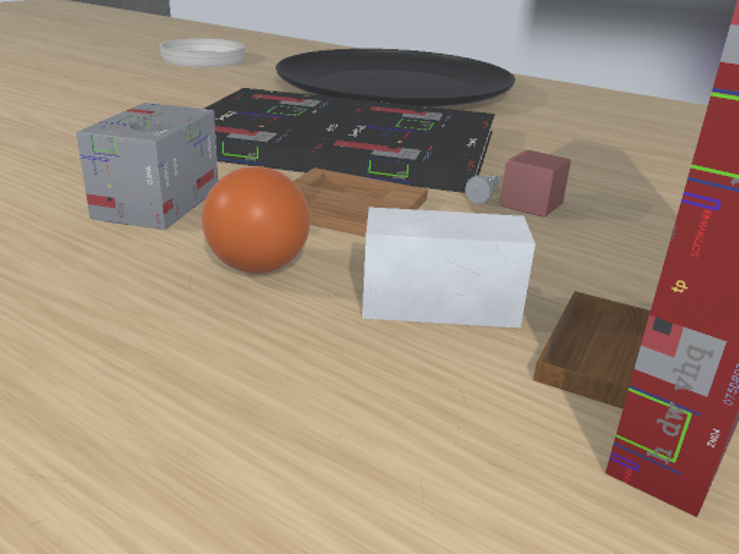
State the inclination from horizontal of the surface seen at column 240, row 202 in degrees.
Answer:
50 deg.
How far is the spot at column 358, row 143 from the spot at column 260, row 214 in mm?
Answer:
213 mm.
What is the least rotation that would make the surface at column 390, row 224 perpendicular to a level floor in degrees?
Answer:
90 deg.
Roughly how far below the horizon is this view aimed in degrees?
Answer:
28 deg.
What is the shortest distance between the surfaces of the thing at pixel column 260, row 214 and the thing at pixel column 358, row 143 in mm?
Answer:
129 mm.
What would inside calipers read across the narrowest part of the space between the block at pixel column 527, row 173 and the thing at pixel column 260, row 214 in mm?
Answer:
157 mm.
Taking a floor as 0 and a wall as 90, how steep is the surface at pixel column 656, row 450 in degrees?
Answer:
90 deg.
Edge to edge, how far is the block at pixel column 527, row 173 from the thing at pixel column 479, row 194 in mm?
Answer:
6 mm.
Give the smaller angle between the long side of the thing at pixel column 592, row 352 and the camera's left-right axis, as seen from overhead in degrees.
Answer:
62 deg.
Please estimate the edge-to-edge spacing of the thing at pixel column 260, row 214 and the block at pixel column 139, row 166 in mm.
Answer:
49 mm.
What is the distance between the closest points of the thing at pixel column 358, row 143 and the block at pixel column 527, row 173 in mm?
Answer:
25 mm.
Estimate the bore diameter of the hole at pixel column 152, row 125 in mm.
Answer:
25 mm.
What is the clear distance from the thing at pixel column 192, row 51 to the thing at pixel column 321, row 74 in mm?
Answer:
83 mm.
